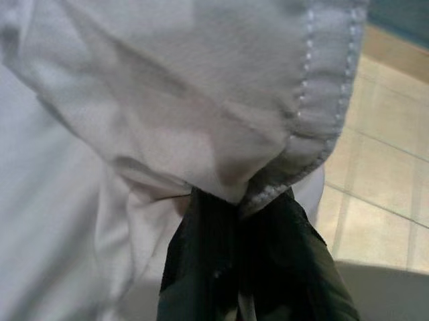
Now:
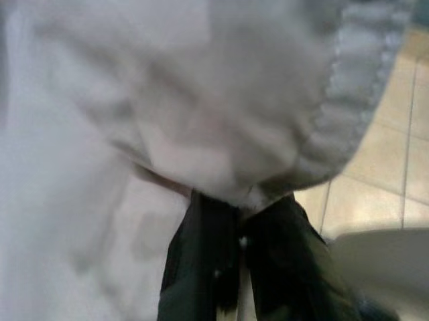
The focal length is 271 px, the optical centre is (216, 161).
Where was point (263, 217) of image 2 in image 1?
on the gripper
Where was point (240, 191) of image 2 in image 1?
moved
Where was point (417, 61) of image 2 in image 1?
out of view
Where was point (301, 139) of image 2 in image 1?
moved
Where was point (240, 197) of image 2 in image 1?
moved
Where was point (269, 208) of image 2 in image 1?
on the gripper
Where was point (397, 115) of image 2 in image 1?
out of view
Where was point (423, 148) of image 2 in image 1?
out of view
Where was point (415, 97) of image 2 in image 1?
out of view
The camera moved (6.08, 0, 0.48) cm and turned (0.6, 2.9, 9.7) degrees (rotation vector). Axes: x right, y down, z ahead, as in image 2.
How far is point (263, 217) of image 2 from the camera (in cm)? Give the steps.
In image 1: it moves with the camera, so can't triangulate
Depth ~ 6.3 cm
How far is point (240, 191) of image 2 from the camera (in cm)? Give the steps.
In image 1: it moved, so can't triangulate
Depth ~ 6.8 cm
